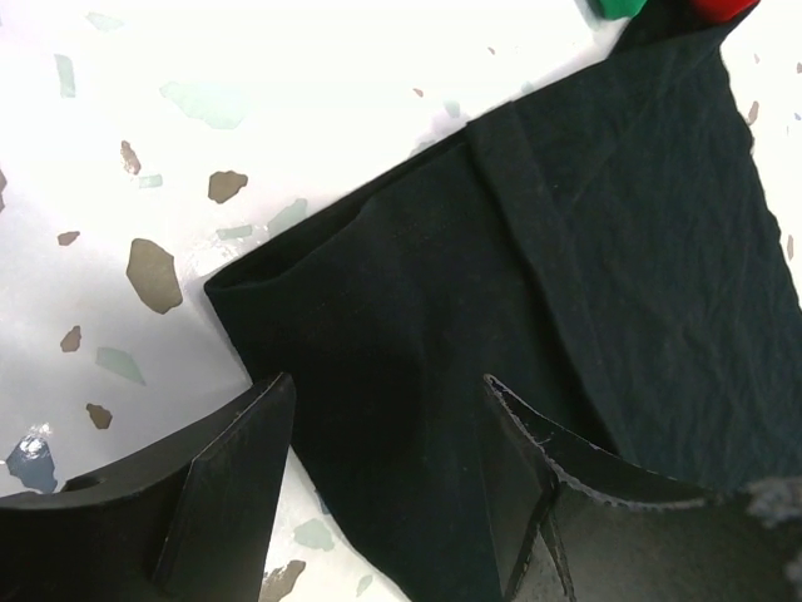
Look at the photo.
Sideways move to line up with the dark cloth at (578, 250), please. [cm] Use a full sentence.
In the left-right direction, the dark cloth at (578, 250) is displaced from the claw by 8.8cm to the right.
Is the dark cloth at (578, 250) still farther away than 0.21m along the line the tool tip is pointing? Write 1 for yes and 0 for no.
0
